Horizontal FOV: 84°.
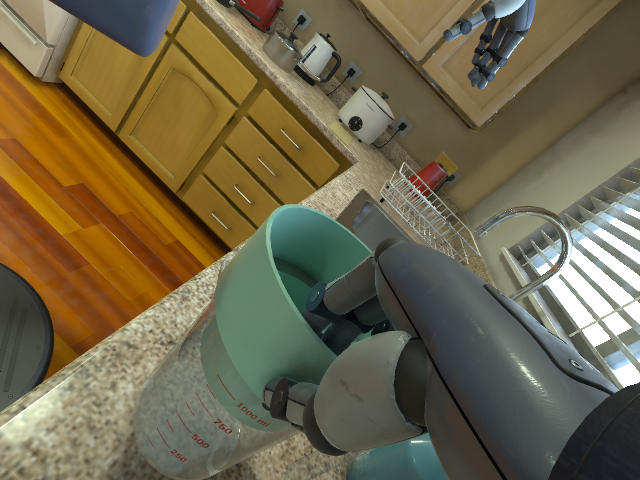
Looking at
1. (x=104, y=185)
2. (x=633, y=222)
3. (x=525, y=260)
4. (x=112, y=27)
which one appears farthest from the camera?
(x=104, y=185)

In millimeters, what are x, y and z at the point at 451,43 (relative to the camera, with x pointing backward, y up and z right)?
(-1576, 867, 581)

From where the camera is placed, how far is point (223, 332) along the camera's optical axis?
19.7 centimetres

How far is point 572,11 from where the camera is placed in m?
1.444

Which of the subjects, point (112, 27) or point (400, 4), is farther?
point (400, 4)

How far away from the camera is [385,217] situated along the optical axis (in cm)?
121.7

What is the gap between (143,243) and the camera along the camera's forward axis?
163.2 centimetres

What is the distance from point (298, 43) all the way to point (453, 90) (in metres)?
0.947

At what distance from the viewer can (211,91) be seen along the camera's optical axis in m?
1.644

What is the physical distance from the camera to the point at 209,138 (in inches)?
67.75

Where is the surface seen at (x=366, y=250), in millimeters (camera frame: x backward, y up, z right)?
(-290, -9, 38)

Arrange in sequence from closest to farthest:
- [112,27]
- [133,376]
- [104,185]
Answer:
[133,376] < [112,27] < [104,185]

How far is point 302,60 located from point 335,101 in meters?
0.320

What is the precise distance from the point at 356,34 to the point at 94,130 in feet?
4.952

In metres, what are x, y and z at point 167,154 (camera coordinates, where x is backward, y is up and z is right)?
(-1.824, 0.437, -0.779)

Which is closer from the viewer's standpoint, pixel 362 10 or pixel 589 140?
pixel 589 140

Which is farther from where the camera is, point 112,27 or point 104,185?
point 104,185

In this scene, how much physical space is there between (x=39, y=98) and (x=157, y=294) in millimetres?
1206

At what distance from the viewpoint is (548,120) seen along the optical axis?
185.8 cm

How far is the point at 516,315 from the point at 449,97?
5.899 ft

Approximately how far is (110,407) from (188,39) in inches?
68.01

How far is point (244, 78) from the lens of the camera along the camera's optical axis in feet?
5.201

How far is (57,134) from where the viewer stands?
5.589 ft
